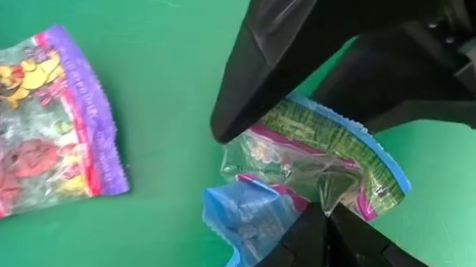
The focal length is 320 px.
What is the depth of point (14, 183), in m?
0.131
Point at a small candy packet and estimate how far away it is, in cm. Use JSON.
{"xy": [43, 163], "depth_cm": 13.4}
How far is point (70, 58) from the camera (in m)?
0.134
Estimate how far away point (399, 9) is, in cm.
7.5
